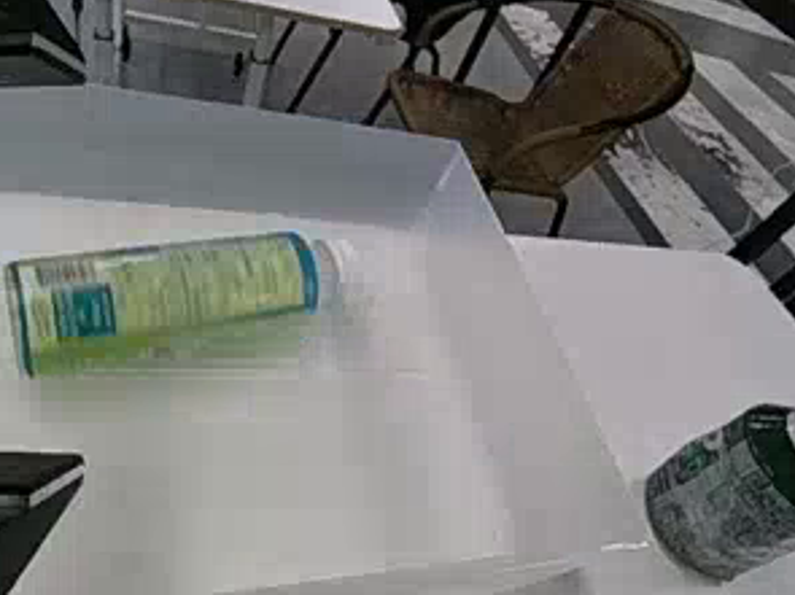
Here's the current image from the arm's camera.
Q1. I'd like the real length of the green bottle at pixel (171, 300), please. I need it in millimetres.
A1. 164 millimetres

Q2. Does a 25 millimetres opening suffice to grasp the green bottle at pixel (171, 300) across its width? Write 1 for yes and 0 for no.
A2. 0

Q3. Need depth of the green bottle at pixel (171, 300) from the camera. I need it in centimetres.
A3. 27.4 centimetres

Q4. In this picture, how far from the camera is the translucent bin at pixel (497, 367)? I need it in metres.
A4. 0.334 metres

